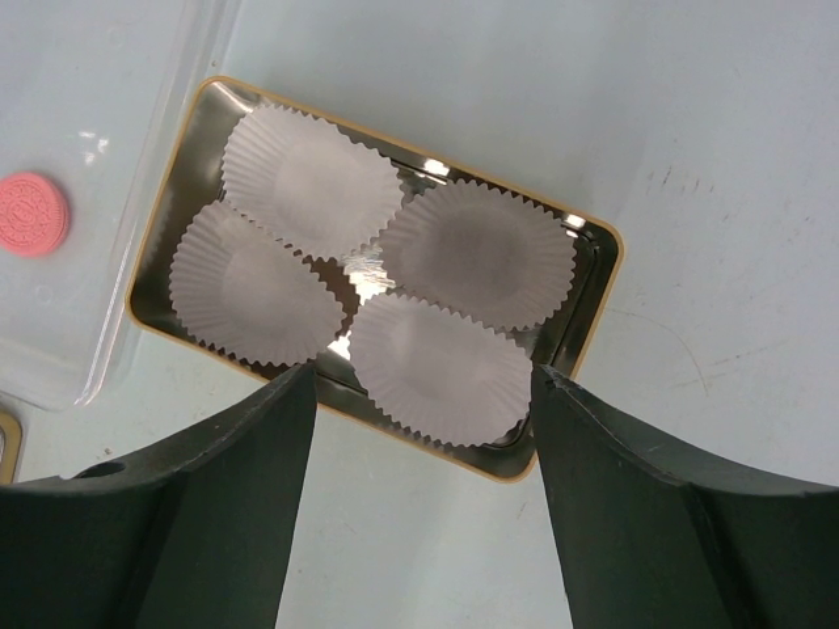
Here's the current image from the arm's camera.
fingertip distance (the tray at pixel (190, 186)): 15 cm
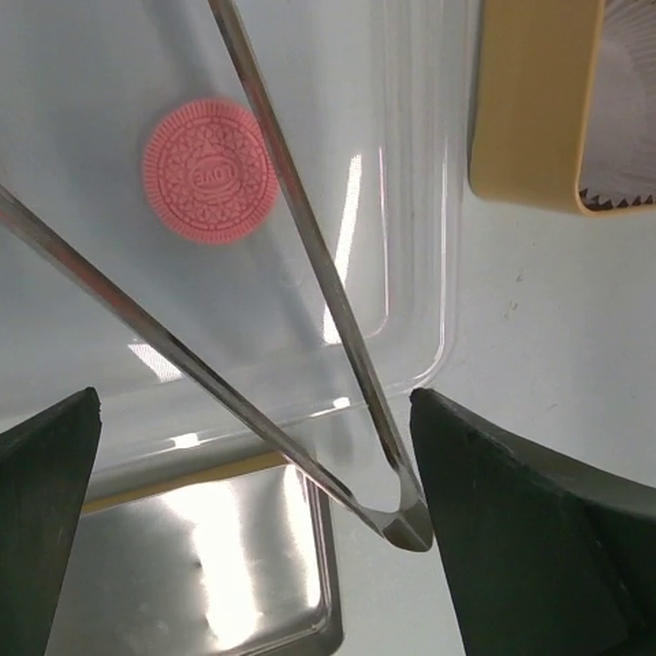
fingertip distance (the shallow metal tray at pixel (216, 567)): 12 cm
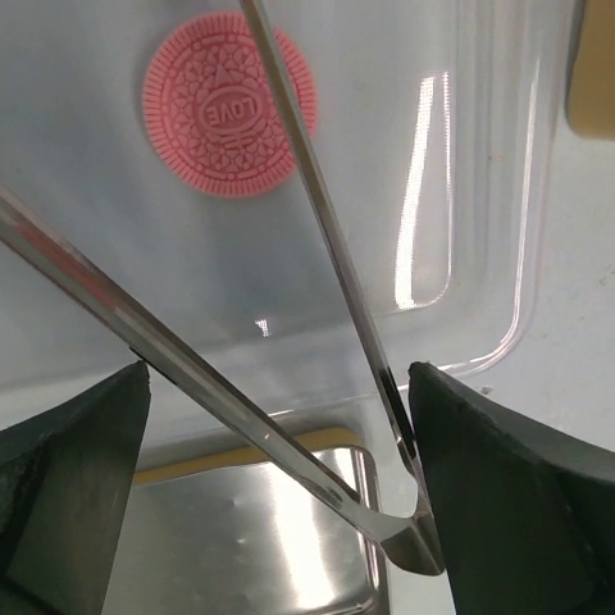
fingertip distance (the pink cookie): 7 cm
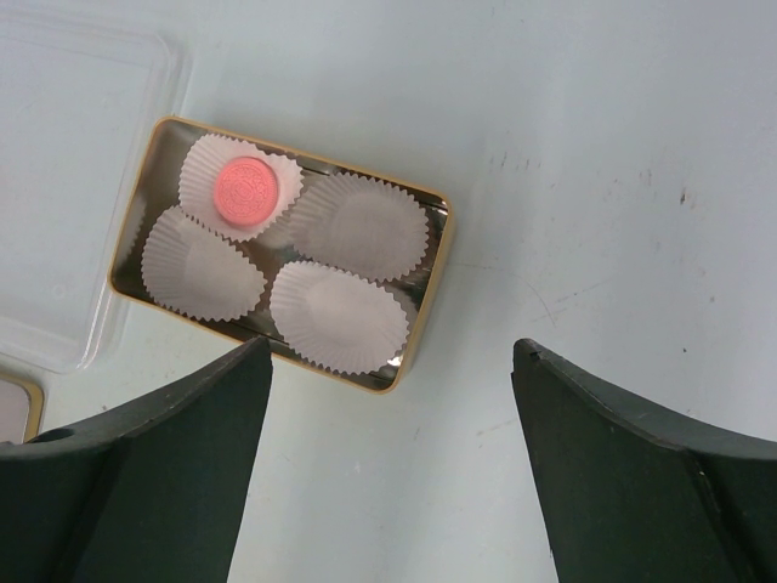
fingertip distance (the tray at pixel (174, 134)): 23 cm
